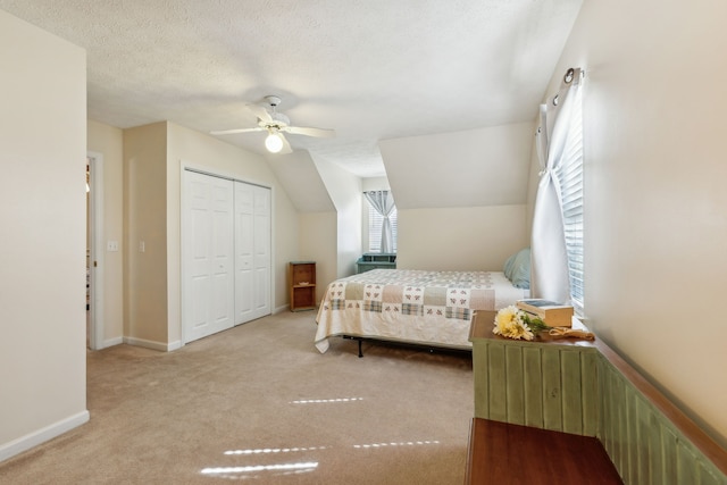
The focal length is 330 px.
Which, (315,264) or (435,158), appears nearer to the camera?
(435,158)

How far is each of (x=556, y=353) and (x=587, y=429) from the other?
30cm

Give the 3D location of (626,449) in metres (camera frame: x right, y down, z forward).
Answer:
(0.77, 0.60, 0.95)

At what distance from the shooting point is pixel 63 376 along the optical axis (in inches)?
81.2

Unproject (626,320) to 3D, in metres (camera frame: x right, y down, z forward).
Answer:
(0.97, 0.29, 1.20)

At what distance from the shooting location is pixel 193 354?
11.0ft

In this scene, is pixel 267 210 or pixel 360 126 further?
pixel 267 210

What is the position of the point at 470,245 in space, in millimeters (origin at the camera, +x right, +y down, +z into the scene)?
(1580, 50, 4785)

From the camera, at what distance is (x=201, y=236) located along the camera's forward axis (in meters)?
3.92

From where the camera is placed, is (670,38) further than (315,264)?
No

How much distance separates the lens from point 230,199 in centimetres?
434

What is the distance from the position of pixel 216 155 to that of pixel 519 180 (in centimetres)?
392

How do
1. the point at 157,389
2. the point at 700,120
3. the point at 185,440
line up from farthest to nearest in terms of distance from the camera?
the point at 157,389 > the point at 185,440 > the point at 700,120

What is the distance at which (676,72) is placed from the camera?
34.1 inches

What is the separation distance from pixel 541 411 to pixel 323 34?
234cm

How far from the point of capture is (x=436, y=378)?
9.05 ft

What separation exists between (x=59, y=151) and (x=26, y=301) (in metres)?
0.93

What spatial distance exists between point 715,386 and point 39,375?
9.98 ft

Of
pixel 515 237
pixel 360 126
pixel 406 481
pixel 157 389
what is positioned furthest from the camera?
pixel 515 237

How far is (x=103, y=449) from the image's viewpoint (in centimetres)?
186

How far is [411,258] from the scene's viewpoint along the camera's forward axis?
5.11m

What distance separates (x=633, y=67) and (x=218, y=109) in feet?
10.6

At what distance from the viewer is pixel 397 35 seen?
6.81 ft
